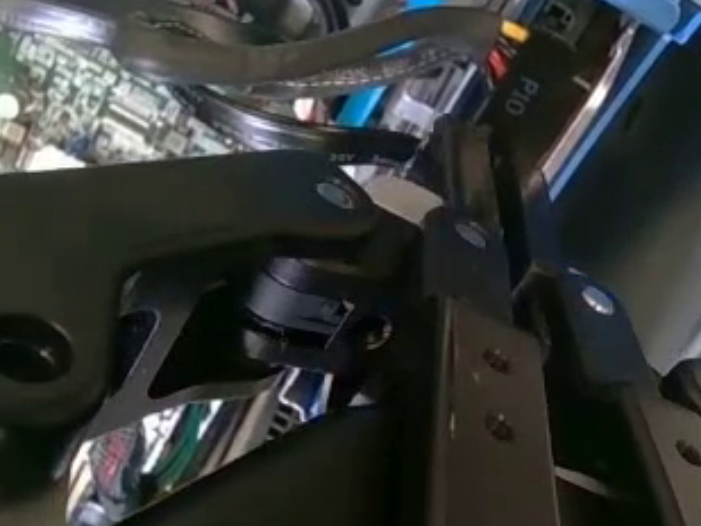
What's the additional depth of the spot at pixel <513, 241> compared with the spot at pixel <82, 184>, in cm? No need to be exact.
5 centimetres.
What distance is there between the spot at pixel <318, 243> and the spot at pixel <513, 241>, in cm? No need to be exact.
4 centimetres.
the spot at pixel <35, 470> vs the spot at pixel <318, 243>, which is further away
The spot at pixel <318, 243>.
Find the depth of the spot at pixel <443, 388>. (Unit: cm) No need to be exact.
9 centimetres.
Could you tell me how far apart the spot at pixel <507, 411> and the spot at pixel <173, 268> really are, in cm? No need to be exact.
4 centimetres.
